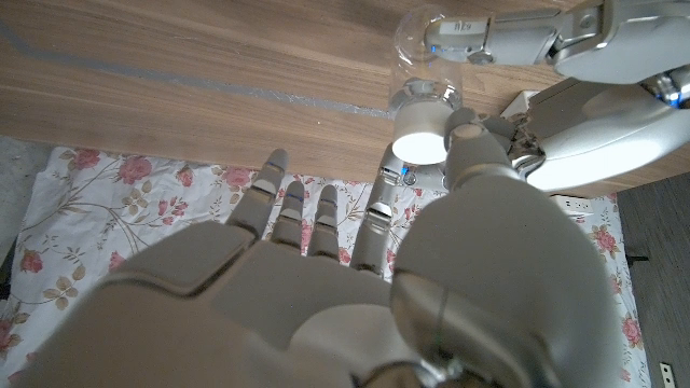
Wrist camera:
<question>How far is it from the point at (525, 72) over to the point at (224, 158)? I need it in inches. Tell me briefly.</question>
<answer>Looks like 21.7 in.</answer>
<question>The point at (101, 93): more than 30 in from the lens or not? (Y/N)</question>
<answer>N.</answer>
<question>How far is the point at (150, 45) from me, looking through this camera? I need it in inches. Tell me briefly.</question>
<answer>About 11.1 in.</answer>
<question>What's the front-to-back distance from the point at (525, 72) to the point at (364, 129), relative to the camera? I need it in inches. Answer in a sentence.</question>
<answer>That's about 4.4 in.</answer>
